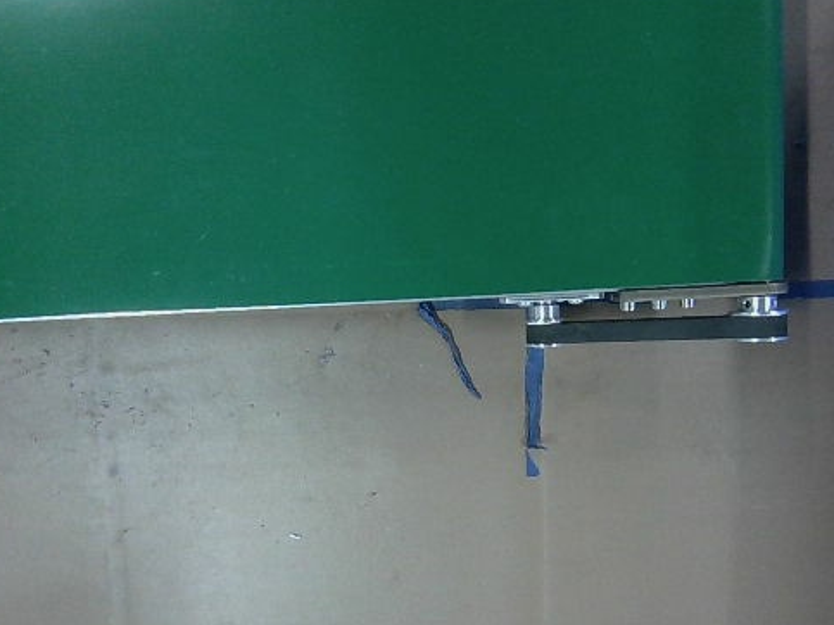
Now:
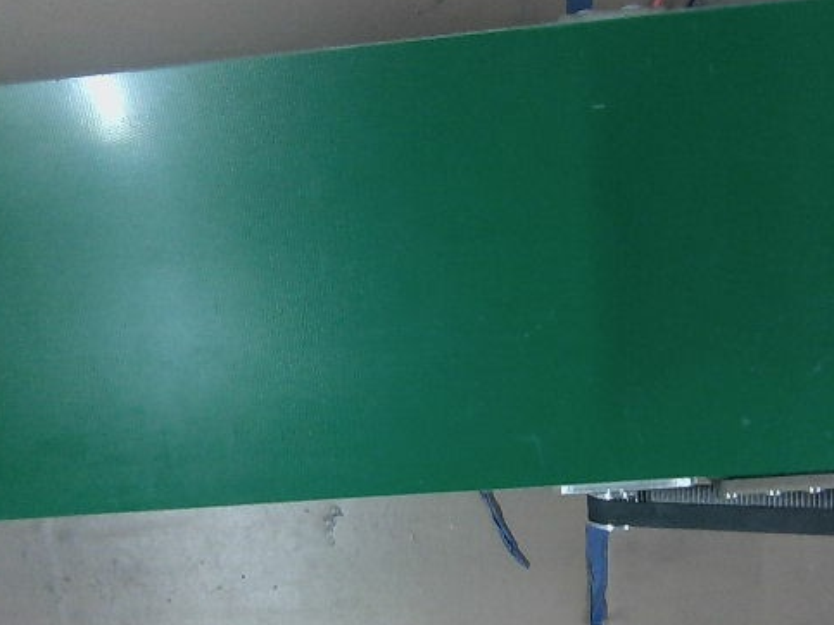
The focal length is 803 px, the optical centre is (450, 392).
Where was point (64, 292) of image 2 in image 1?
[139, 140]
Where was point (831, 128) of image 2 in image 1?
[697, 38]
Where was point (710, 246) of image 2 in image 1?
[614, 119]
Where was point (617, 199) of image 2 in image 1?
[549, 83]
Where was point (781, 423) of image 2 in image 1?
[663, 250]
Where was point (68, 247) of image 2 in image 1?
[144, 106]
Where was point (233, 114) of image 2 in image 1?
[274, 12]
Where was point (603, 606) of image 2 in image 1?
[537, 431]
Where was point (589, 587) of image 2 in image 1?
[527, 416]
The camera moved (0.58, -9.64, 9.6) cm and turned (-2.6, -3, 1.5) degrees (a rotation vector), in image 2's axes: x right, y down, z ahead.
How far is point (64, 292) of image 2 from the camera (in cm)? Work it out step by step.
Match in image 1: (139, 140)
Lens distortion: small
With the camera's turn undone = (139, 140) rotated by (2.6, 3, -1.5) degrees = (175, 112)
Disparity in y = 112 - 292 = -180 px
Pixels from centre = 112 - 392 = -280 px
Depth = (focal length * move down - pixels from centre * move ahead) / disparity = (803 * (-9.64) - (-280) * 9.6) / (-180) = (-7740.92 - (-2688)) / (-180) = -5052.92 / (-180) = 28.1 cm
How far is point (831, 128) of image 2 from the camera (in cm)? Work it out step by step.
Match in image 1: (697, 38)
Lens distortion: small
With the camera's turn undone = (697, 38) rotated by (2.6, 3, -1.5) degrees = (740, -20)
Disparity in y = -20 - 128 = -148 px
Pixels from centre = -20 - 392 = -412 px
Depth = (focal length * move down - pixels from centre * move ahead) / disparity = (803 * (-9.64) - (-412) * 9.6) / (-148) = (-7740.92 - (-3955.2)) / (-148) = -3785.72 / (-148) = 25.6 cm
